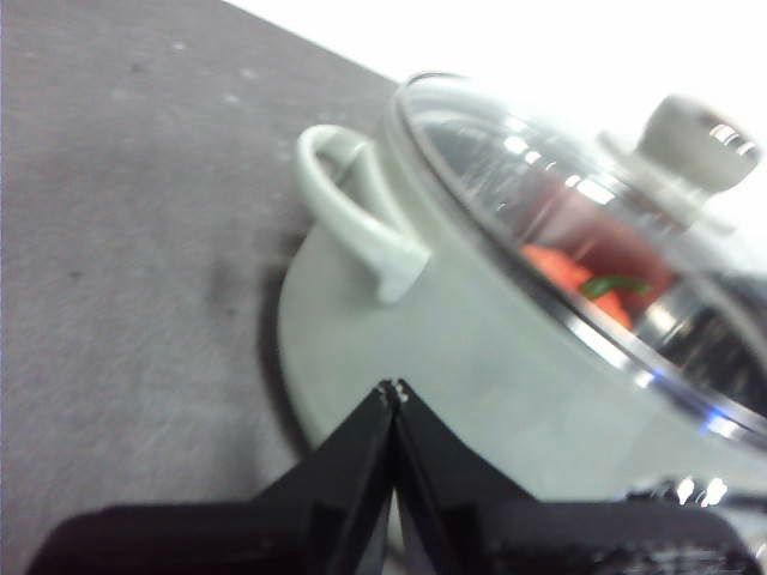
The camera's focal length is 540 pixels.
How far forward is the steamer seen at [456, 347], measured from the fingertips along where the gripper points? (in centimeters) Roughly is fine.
about 5 cm

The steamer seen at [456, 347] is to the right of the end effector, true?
yes

